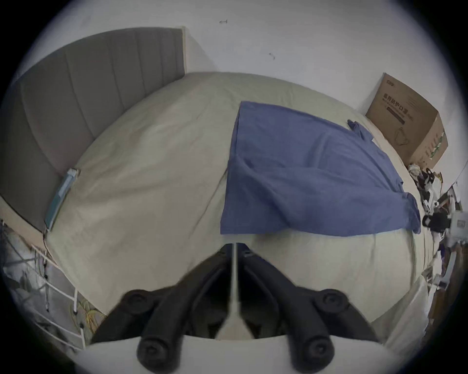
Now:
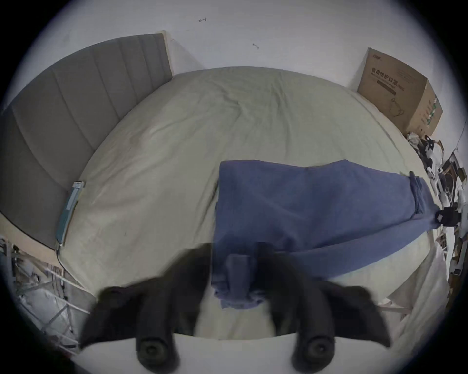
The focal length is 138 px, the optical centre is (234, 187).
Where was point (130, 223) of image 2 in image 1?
[121, 223]
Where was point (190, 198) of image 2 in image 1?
[184, 207]
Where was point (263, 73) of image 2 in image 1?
[275, 84]
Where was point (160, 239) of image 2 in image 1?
[149, 245]
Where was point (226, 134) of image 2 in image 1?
[229, 144]
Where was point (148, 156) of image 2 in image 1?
[147, 155]
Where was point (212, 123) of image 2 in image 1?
[217, 131]
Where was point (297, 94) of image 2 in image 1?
[305, 110]
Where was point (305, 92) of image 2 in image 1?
[314, 109]
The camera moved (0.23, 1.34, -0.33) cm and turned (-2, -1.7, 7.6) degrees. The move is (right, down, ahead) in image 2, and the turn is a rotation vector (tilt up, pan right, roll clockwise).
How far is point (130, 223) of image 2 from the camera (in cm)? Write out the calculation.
Match in image 1: (121, 223)
Lens distortion: too large to triangulate
Depth by eye ≈ 15.4 cm
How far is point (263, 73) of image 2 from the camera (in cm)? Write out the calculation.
Match in image 1: (275, 84)
Lens distortion: too large to triangulate
Depth by eye ≈ 56.8 cm
